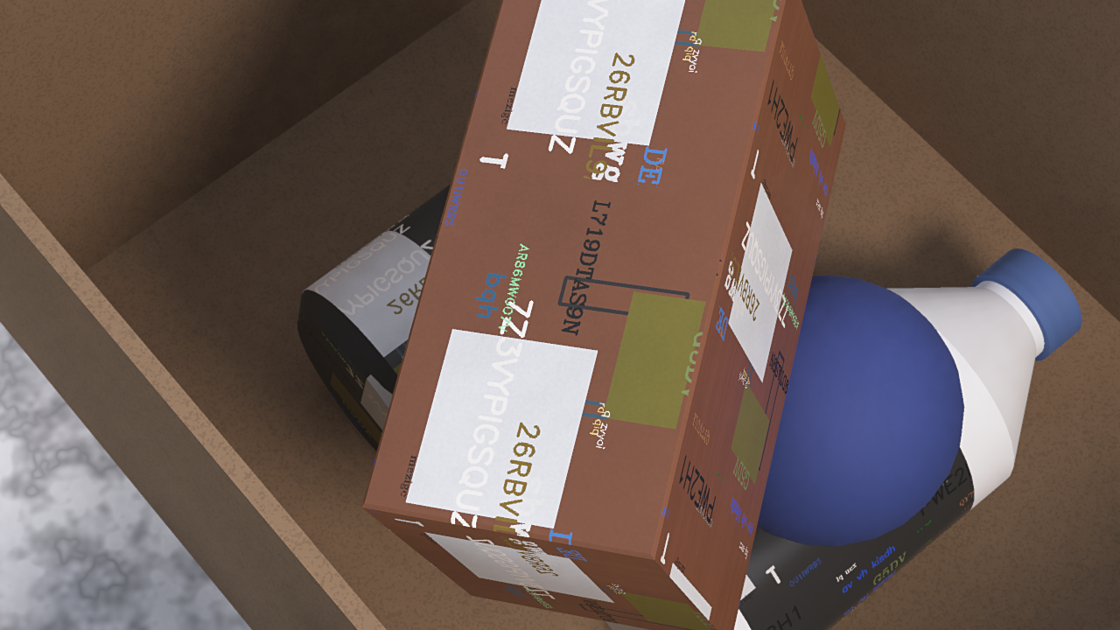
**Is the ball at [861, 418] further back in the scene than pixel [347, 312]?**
no

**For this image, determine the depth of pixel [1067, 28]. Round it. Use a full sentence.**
Along the camera's viewing axis, pixel [1067, 28] is 24 in out.

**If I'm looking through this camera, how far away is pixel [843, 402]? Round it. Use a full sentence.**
From the viewpoint of this photo, pixel [843, 402] is 21 in away.

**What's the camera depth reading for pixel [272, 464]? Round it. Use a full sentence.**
The estimated depth of pixel [272, 464] from the camera is 26 in.

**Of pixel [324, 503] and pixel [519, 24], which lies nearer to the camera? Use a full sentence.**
Between pixel [519, 24] and pixel [324, 503], the nearer to the camera turns out to be pixel [519, 24].

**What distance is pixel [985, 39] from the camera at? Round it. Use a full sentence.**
The z-distance from the camera to pixel [985, 39] is 25 in.

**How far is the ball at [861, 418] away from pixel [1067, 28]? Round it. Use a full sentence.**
A string stretched from the ball at [861, 418] to pixel [1067, 28] would measure 6 in.

